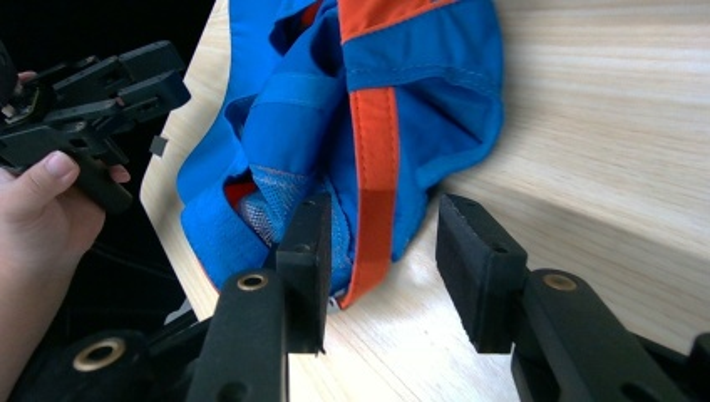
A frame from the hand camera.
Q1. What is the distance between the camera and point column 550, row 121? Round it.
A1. Depth: 12 cm.

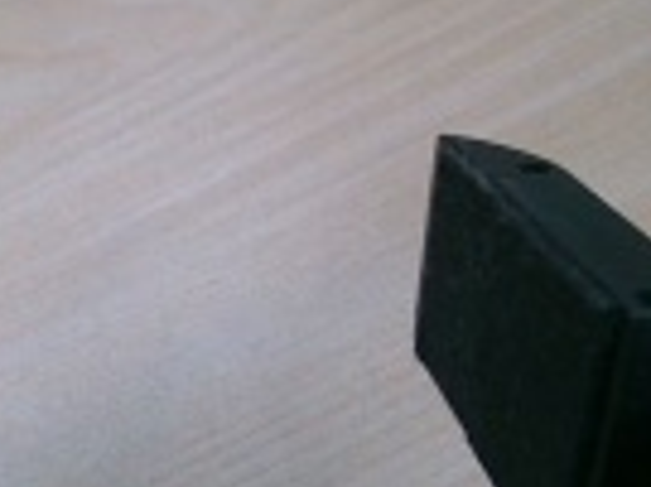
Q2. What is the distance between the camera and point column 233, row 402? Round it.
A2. Depth: 16 cm.

